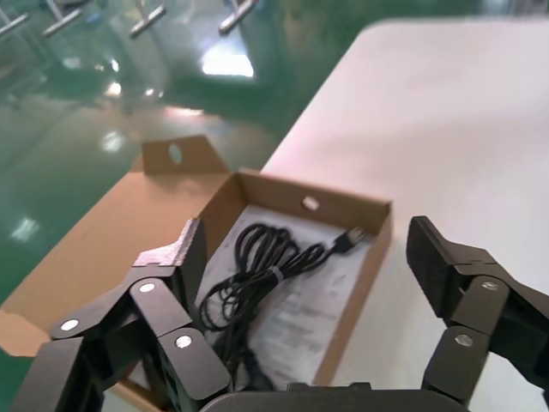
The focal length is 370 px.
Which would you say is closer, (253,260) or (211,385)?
(211,385)

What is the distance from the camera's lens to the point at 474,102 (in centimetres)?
48.3

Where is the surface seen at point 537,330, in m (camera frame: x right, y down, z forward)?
(0.071, 0.034, 0.099)

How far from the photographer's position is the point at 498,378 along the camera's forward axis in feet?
0.874

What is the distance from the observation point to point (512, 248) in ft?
1.094

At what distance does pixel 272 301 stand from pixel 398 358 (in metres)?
0.124

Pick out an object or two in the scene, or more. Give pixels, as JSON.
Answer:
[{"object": "cable", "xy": [262, 265]}]

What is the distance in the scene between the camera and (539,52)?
1.705 ft

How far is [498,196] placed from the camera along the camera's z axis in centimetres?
37.5

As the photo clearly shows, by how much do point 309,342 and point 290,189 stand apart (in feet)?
0.527

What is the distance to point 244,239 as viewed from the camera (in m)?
0.417

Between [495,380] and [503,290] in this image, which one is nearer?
[503,290]

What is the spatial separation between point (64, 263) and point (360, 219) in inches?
14.00

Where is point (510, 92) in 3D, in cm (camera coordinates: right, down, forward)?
(30.9, -14.8, 48.0)

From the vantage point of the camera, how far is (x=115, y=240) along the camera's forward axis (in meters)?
0.437

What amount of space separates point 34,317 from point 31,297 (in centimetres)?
4.3

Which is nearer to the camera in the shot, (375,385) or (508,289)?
(508,289)

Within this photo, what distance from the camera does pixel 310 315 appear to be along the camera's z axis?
1.115 feet
